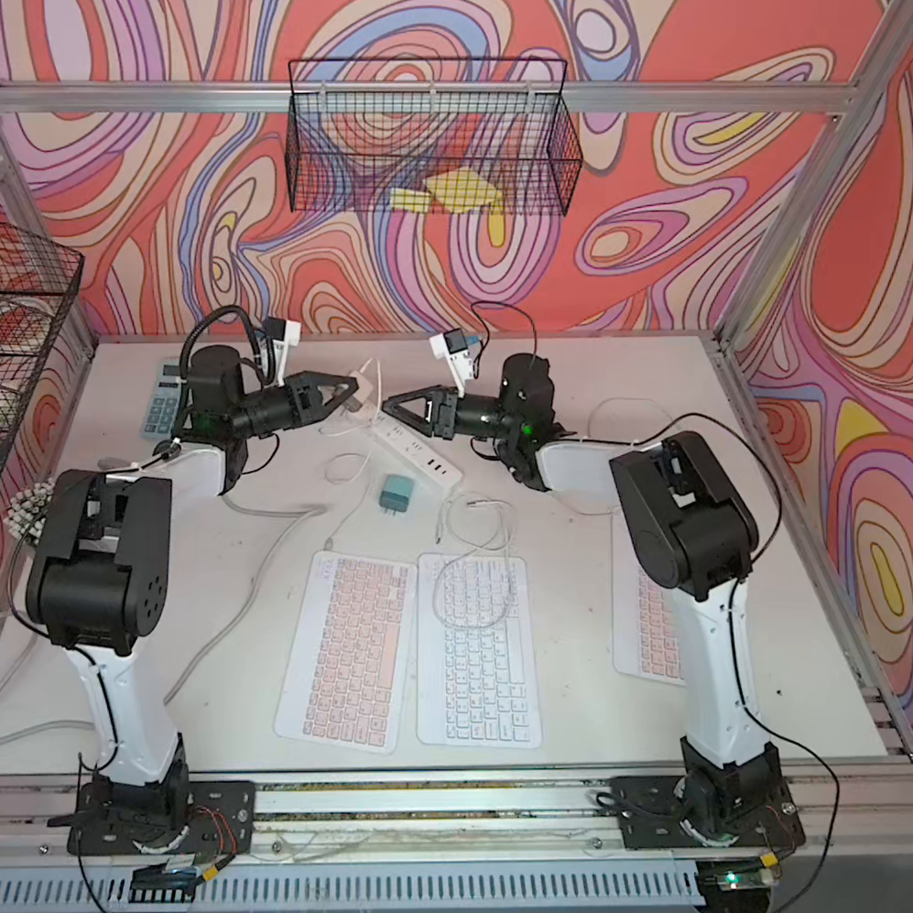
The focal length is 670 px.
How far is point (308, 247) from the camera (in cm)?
112.4
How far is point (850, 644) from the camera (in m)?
0.902
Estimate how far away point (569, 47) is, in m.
0.898
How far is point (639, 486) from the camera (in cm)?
61.1
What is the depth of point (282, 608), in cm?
91.0
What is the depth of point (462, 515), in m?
1.010
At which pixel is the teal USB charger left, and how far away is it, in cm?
(396, 494), 99.9 cm
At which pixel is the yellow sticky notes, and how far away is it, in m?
(458, 190), 0.933 m
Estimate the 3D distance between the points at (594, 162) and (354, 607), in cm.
75.0
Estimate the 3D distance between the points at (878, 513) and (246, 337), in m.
0.869
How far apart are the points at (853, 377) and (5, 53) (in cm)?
123.3
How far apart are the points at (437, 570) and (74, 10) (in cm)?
86.8
